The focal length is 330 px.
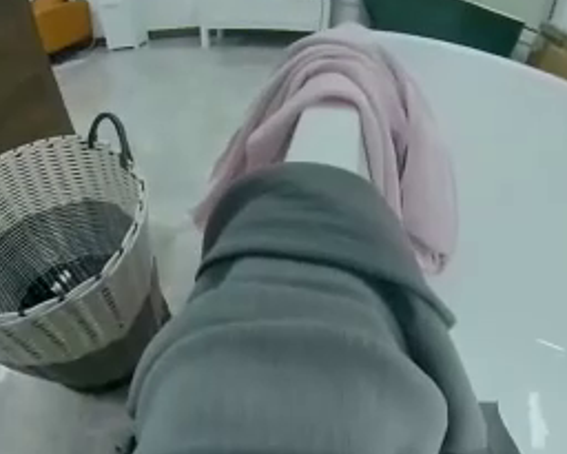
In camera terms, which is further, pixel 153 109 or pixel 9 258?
pixel 153 109

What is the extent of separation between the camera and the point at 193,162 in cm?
128.7

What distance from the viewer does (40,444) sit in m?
0.486

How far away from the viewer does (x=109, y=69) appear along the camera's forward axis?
243.3 centimetres

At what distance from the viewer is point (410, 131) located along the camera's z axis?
0.291m

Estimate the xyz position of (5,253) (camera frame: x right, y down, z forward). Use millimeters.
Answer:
(-578, 27, 569)

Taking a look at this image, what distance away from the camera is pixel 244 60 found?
2.372 meters

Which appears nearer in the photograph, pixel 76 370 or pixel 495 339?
pixel 76 370

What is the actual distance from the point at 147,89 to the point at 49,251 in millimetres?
1622

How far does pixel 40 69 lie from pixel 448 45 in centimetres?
79.7

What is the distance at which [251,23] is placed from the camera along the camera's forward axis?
99.63 inches

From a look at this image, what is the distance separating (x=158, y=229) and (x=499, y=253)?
885mm

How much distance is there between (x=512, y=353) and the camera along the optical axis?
574mm

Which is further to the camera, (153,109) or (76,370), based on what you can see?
(153,109)

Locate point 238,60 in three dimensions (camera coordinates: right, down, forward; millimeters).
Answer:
(-301, -1202, 2375)

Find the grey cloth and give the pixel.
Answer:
(295, 351)

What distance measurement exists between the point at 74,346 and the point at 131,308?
94mm

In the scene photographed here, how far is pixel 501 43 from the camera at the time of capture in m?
2.159
